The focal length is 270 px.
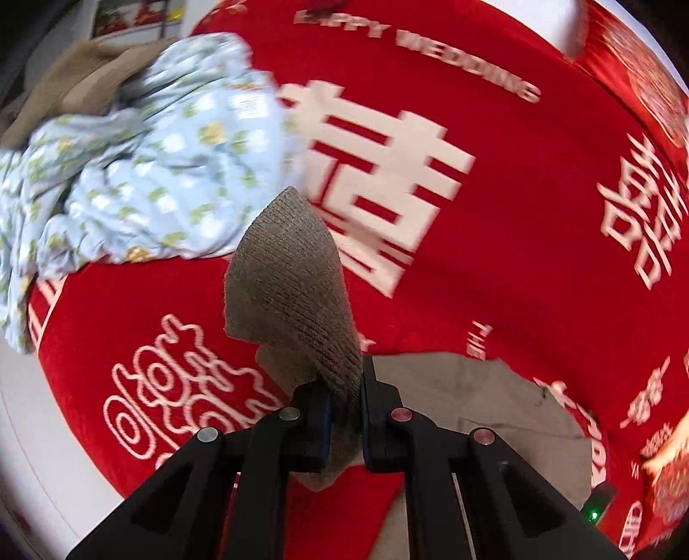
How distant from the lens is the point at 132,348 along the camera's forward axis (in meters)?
0.217

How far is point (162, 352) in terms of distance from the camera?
0.757 feet

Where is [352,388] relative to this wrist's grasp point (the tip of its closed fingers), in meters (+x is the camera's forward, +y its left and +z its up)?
(-0.029, -0.002, -0.003)

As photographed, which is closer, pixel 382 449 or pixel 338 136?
pixel 382 449

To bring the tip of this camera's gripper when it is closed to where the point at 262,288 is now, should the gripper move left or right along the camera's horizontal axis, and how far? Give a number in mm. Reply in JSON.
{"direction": "left", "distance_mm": 33}

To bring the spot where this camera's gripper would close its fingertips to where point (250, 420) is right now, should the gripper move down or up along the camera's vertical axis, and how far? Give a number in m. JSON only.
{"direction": "down", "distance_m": 0.091}

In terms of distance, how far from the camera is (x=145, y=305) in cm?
25.0

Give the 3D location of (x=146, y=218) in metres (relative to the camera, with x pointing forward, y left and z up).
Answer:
(0.245, 0.244, 0.092)

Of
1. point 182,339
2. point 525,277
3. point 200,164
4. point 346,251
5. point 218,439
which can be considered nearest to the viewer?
point 218,439

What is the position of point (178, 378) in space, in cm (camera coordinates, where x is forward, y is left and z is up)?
(22.4, 17.3, -8.7)

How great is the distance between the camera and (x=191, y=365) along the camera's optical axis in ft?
0.777

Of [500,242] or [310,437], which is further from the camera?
[500,242]

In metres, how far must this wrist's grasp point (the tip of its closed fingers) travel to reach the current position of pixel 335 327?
0.036

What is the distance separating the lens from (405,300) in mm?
454

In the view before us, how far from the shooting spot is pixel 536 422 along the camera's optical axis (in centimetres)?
32.1

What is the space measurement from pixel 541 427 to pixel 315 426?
0.452 m

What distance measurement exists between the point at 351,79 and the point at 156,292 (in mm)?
428

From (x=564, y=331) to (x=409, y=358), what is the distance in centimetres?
28.3

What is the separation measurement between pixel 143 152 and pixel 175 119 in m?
0.067

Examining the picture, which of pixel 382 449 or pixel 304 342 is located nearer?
pixel 382 449

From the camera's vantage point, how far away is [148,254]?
264 millimetres

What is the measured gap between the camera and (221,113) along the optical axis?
0.267m

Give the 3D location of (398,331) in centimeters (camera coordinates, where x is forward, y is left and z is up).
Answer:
(40.6, -7.9, -5.8)

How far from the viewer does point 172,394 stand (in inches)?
8.33

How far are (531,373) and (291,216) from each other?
0.520m

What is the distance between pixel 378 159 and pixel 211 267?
0.291 m

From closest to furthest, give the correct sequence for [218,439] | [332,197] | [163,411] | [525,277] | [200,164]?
[218,439], [163,411], [200,164], [525,277], [332,197]
